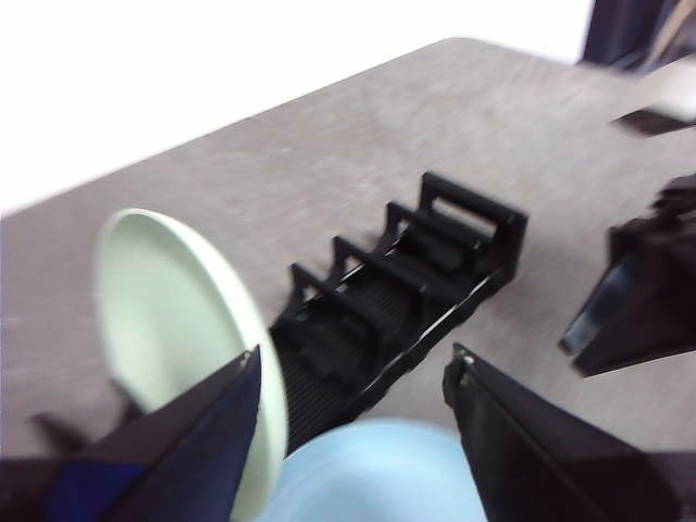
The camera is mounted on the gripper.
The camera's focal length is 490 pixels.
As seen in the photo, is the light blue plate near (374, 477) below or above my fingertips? The light blue plate near (374, 477) appears below the fingertips in the photo.
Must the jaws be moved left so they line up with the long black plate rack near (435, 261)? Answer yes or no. No
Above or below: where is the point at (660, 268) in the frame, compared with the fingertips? The point at (660, 268) appears above the fingertips in the frame.
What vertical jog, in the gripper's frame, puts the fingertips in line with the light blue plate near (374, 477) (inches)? The up/down offset of the light blue plate near (374, 477) from the tool axis, in gripper coordinates, is 8.1in down.
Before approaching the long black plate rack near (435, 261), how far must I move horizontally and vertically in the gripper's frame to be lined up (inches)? Go 3.0in to the right and 3.8in down.
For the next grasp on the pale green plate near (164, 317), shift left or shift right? Pretty sure it's left.
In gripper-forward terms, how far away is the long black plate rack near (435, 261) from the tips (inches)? 13.1in along the approach axis.
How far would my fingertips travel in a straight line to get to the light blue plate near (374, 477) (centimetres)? roughly 26.6cm
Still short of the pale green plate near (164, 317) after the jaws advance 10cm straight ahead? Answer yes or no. Yes
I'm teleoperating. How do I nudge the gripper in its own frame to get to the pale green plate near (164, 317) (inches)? Go 5.4in to the left, 3.5in down and 7.9in forward.
